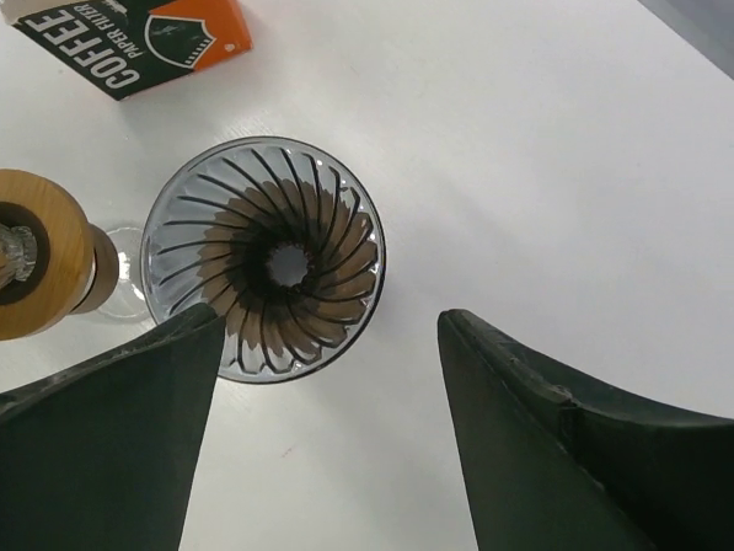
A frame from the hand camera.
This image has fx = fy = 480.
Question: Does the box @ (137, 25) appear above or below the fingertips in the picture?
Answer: above

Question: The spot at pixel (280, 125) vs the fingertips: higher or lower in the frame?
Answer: higher

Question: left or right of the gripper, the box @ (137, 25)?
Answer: left

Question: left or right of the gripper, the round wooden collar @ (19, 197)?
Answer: left

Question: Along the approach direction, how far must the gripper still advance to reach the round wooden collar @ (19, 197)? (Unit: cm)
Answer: 12.1 centimetres

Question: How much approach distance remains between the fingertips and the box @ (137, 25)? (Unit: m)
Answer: 0.267 metres

